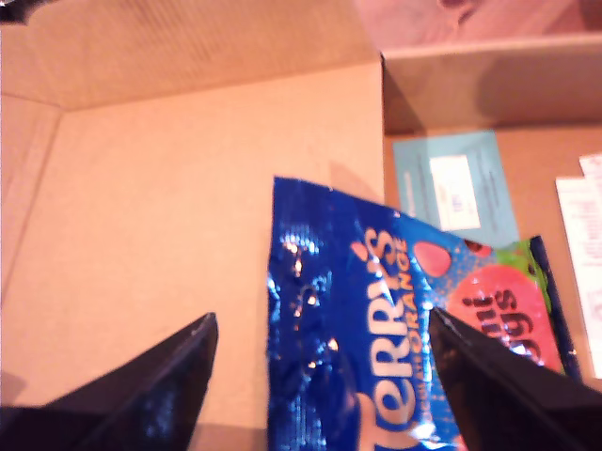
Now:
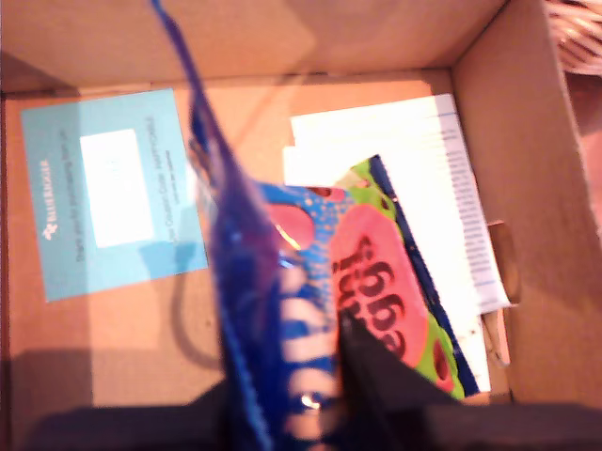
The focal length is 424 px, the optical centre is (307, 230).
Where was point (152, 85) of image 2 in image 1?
[479, 128]
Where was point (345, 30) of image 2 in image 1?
out of view
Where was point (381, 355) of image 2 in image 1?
on the gripper
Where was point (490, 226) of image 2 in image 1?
out of view
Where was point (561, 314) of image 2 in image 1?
out of view
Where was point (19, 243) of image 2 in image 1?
hidden
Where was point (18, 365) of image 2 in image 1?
hidden
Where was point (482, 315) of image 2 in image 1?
out of view
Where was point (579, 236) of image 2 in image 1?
out of view
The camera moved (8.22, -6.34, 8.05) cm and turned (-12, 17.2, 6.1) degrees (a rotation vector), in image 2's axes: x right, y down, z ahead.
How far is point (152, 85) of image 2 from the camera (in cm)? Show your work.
Match in image 1: (479, 128)
Lens distortion: small
Without the rotation = (479, 128) rotated by (12, -17.2, -6.1) degrees = (334, 27)
Shift in x = 334 − 152 = 182 px
Pixels from centre = 334 − 307 = 27 px
Depth = (focal length × move right − pixels from centre × move ahead) / shift = (424 × 8.22 − 27 × 8.05) / 182 = (3485.28 − 217.35) / 182 = 3267.93 / 182 = 18.0 cm
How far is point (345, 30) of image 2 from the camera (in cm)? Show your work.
Match in image 1: out of view, so can't triangulate
Depth ≈ 16.0 cm
